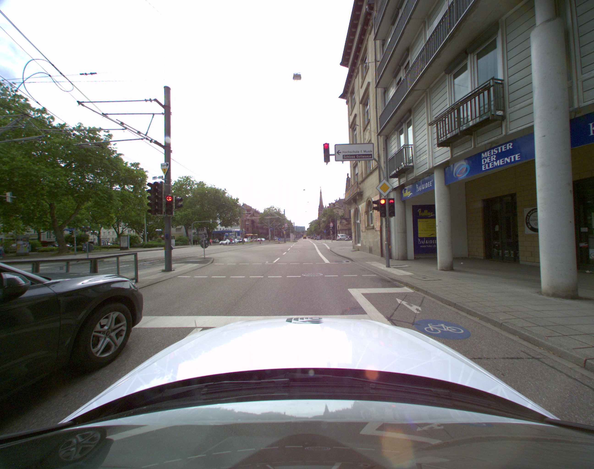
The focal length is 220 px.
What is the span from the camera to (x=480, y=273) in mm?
7489

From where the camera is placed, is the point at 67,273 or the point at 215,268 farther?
the point at 215,268

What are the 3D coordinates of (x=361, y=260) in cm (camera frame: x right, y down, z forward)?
(350, 154, 1280)

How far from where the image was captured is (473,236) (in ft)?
38.5

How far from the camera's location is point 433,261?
35.3 ft

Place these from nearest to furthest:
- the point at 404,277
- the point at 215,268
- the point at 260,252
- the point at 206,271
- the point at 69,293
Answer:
the point at 69,293 → the point at 404,277 → the point at 206,271 → the point at 215,268 → the point at 260,252

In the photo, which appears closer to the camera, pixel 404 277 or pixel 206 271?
pixel 404 277

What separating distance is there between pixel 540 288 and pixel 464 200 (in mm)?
8610

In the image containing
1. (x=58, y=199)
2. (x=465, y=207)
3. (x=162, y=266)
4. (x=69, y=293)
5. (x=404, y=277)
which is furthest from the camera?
(x=58, y=199)

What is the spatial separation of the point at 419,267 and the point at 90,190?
37629mm

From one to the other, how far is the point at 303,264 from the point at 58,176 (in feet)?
102

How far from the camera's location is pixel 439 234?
850cm

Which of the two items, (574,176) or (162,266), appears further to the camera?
(162,266)

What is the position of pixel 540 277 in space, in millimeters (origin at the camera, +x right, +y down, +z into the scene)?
(5221, 958, 4854)

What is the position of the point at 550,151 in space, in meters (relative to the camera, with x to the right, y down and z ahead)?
(5.24, -1.71, 4.67)

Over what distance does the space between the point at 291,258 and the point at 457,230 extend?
9797mm

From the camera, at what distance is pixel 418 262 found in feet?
35.5

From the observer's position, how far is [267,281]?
291 inches

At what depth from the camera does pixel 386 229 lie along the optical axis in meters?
12.8

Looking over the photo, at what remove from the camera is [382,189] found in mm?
10040

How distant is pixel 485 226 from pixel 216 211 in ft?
229

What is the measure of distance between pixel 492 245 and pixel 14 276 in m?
15.0

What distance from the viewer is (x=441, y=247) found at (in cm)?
843
